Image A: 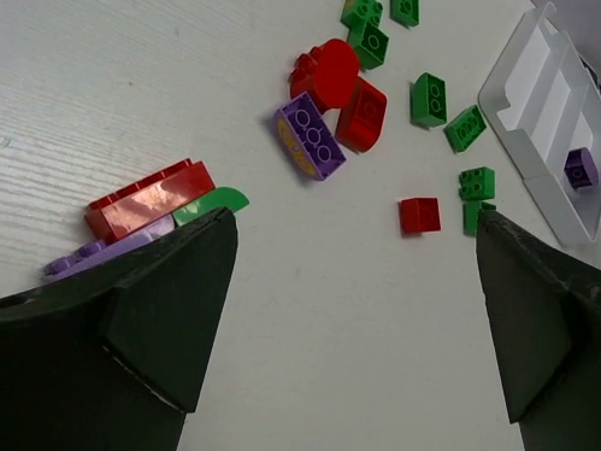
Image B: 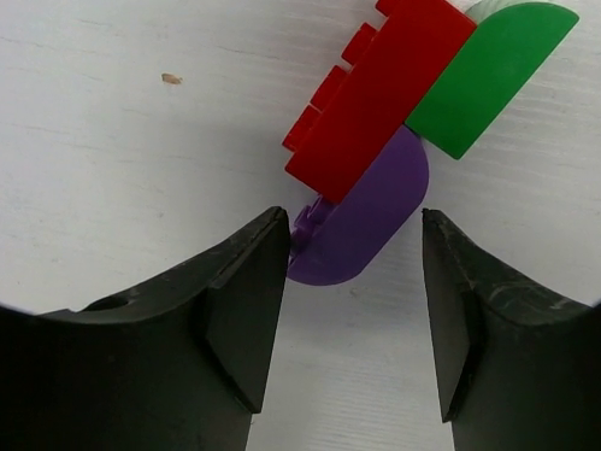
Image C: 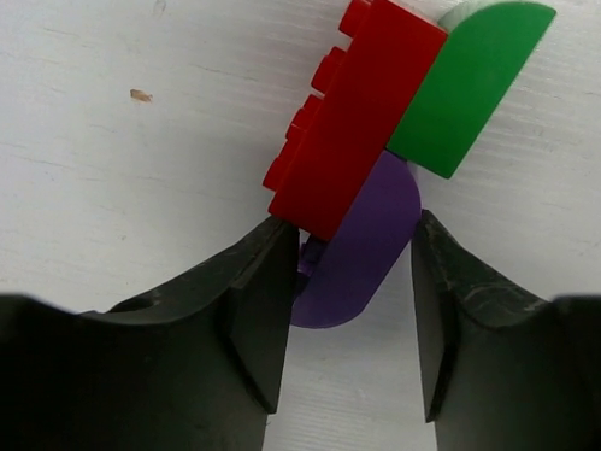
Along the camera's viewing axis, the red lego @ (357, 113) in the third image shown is 0.12m out.
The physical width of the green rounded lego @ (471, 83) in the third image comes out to 0.02m.
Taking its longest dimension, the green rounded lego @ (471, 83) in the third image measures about 0.05m.
